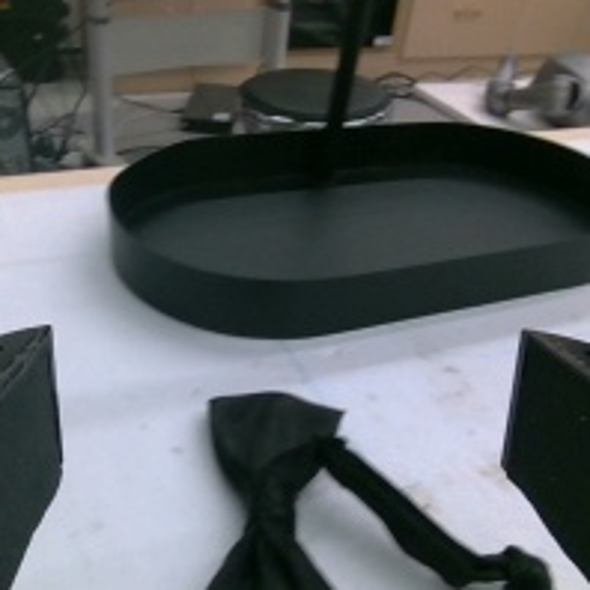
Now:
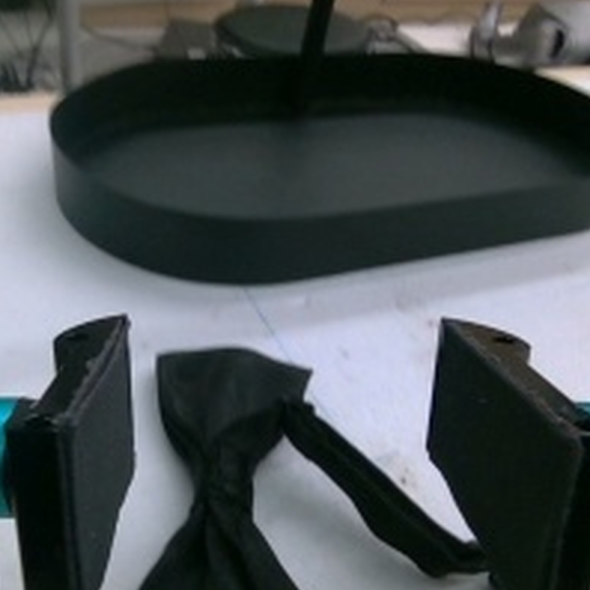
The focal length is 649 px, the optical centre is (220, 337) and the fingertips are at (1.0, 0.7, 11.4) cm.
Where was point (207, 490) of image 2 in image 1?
[258, 512]
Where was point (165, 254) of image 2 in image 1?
[210, 312]
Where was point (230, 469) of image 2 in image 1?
[277, 494]
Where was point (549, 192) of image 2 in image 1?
[558, 247]
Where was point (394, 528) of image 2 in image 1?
[422, 546]
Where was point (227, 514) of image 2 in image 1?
[276, 532]
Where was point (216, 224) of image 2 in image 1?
[255, 287]
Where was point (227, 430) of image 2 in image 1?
[272, 462]
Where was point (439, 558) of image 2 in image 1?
[461, 571]
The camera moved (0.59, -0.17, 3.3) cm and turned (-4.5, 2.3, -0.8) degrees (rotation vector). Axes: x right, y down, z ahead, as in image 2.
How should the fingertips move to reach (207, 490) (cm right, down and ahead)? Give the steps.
Match in image 1: (258, 512)
Lens distortion: small
Without the rotation = (258, 512) rotated by (4.5, -2.3, 0.8) degrees = (229, 458)
Parallax in y = 458 − 490 = -32 px
Pixels from centre = 458 − 337 = 121 px
Depth = (focal length × move down − pixels from centre × move ahead) ÷ parallax = (649 × (-0.17) − 121 × 3.3) ÷ (-32) = (-110.33 − 399.3) ÷ (-32) = -509.63 ÷ (-32) = 15.9 cm
Right of the camera = (x − centre x) × depth ÷ focal length = (207 − 220) × 15.9 ÷ 649 = -0.3 cm
Down from the camera = (y − centre y) × depth ÷ focal length = (490 − 337) × 15.9 ÷ 649 = 3.7 cm
Offset = (right, down, depth) − fingertips = (-0.3, 3.7, 15.9) − (1.0, 0.7, 11.4) = (-1.3, 3.0, 4.5) cm
Between the fingers? no
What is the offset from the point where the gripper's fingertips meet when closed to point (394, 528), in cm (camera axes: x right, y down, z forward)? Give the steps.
Match in image 1: (422, 546)
Lens distortion: small
Without the rotation = (422, 546) rotated by (4.5, -2.3, 0.8) degrees = (387, 492)
Parallax in y = 492 − 528 = -36 px
Pixels from centre = 492 − 337 = 155 px
Depth = (focal length × move down − pixels from centre × move ahead) ÷ parallax = (649 × (-0.17) − 155 × 3.3) ÷ (-36) = (-110.33 − 511.5) ÷ (-36) = -621.83 ÷ (-36) = 17.3 cm
Right of the camera = (x − centre x) × depth ÷ focal length = (394 − 220) × 17.3 ÷ 649 = 4.6 cm
Down from the camera = (y − centre y) × depth ÷ focal length = (528 − 337) × 17.3 ÷ 649 = 5.1 cm
Offset = (right, down, depth) − fingertips = (4.6, 5.1, 17.3) − (1.0, 0.7, 11.4) = (3.6, 4.4, 5.9) cm
Between the fingers? no
